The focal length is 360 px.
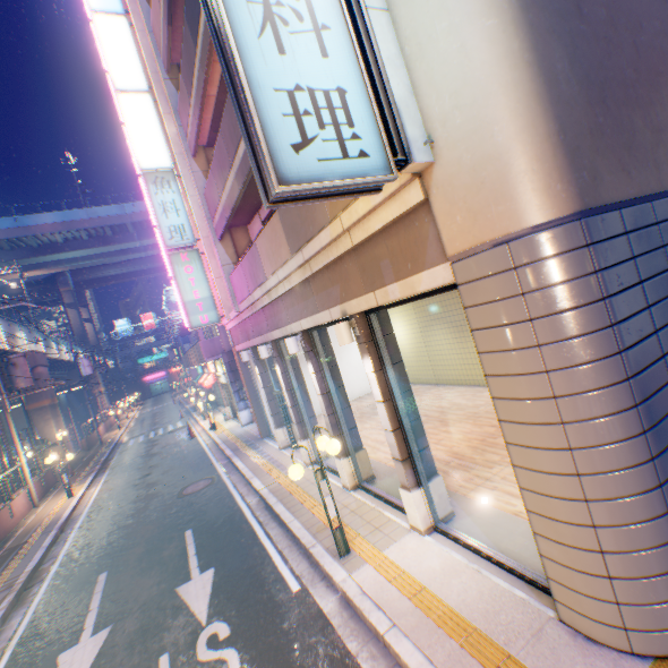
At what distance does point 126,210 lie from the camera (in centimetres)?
4721

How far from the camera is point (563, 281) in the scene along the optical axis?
3.54 m

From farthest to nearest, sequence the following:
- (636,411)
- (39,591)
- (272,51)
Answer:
(39,591) → (636,411) → (272,51)

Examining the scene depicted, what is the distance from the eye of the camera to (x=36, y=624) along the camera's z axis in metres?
8.24

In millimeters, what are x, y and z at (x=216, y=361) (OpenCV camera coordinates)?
(-7514, 1734, 23403)

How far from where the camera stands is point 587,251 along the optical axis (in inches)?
139

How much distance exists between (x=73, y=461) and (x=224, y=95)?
2748 centimetres

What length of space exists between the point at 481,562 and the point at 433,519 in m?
1.21

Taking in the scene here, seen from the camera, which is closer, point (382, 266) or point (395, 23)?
point (395, 23)

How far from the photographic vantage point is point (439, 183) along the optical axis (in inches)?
158

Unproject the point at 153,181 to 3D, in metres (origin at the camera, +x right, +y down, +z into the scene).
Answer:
(-7.62, -6.46, 15.19)

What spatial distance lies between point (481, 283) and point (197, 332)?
1978 cm

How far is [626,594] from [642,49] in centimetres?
651

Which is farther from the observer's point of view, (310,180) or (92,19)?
(92,19)

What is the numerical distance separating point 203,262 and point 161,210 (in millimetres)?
2693

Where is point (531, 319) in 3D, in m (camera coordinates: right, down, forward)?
(2.02, -0.15, 3.68)

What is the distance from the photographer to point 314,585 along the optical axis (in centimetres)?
663

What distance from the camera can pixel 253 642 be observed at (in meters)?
5.84

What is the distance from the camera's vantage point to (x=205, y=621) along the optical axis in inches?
262

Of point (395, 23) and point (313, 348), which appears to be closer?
point (395, 23)

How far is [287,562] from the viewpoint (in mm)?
7591

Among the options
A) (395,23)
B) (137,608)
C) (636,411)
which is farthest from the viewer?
(137,608)

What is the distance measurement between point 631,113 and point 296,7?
4058mm
